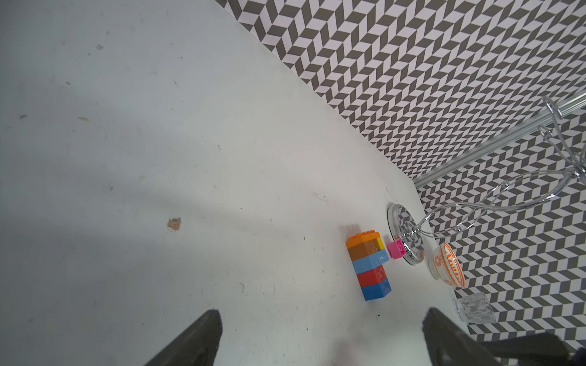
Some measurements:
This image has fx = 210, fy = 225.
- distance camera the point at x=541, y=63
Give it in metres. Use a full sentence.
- Along the camera's viewing axis, the point at x=541, y=63 is 0.494 metres out.
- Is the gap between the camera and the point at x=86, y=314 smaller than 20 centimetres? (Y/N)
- Y
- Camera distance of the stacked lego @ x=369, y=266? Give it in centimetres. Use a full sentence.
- Along the camera's viewing axis, the stacked lego @ x=369, y=266 is 29.7 centimetres out.
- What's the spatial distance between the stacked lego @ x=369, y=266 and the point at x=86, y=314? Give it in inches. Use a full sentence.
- The distance from the stacked lego @ x=369, y=266 to the point at x=86, y=314 is 11.6 inches.
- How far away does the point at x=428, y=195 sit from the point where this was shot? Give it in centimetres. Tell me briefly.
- The point at x=428, y=195 sits 83.2 centimetres from the camera.
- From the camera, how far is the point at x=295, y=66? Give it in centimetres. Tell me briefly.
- The point at x=295, y=66 is at a depth of 47.8 centimetres.
